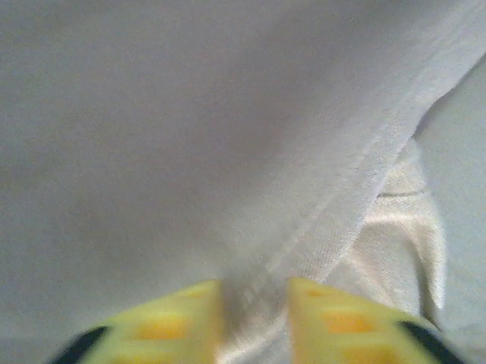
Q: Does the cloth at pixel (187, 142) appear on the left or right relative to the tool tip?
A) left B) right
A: A) left
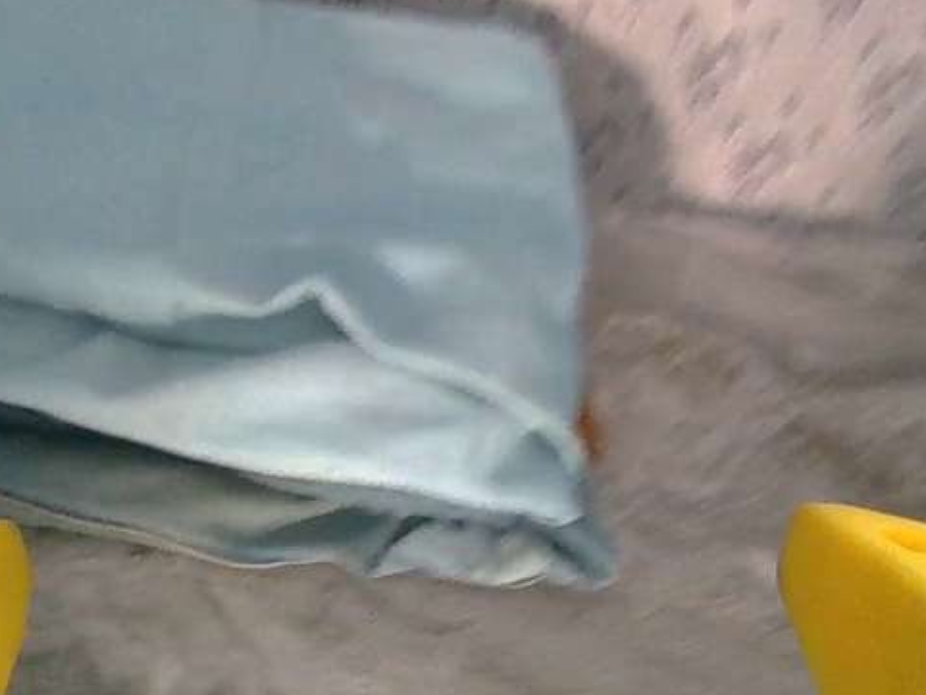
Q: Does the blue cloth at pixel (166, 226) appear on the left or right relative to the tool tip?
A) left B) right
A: A) left
